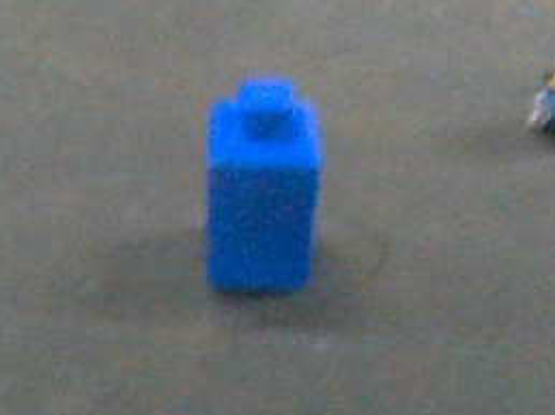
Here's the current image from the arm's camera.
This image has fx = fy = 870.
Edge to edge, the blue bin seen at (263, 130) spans 44mm.
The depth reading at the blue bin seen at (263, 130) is 351mm.
